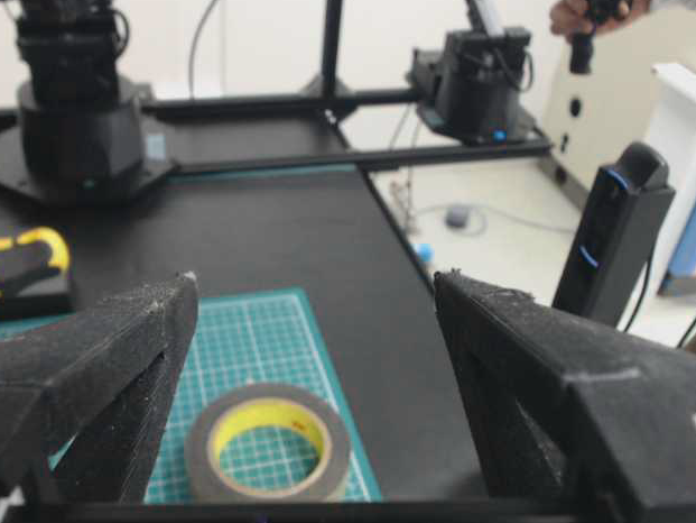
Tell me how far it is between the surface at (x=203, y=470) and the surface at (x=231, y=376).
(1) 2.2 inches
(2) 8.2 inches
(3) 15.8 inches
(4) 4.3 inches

(4)

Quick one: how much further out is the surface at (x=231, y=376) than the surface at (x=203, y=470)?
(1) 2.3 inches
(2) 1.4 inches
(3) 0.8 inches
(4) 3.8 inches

(4)

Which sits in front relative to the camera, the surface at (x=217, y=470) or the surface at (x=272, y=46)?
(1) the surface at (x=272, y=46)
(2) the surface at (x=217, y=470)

(2)

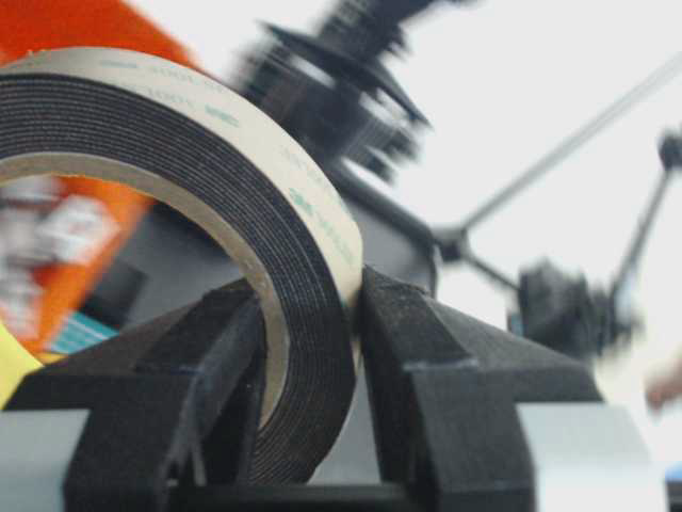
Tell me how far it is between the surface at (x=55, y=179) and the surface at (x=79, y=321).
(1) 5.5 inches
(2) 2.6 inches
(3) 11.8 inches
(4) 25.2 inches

(3)

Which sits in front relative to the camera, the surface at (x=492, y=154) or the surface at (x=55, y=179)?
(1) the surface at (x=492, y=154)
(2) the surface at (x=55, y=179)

(2)

